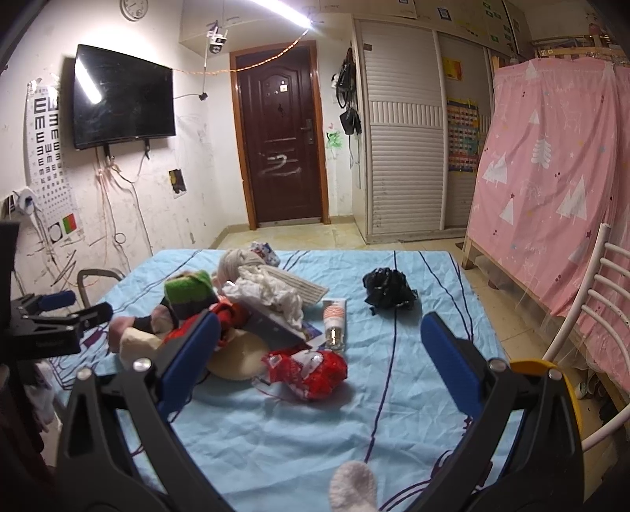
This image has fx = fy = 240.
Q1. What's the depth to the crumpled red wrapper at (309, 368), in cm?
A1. 17 cm

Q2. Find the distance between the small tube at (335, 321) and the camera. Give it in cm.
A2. 24 cm

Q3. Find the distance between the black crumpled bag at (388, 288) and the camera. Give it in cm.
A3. 26 cm

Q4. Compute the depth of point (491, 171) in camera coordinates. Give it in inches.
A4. 48 in

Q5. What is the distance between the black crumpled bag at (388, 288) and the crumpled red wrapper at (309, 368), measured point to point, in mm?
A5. 131 mm

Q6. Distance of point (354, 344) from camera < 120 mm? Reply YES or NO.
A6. NO

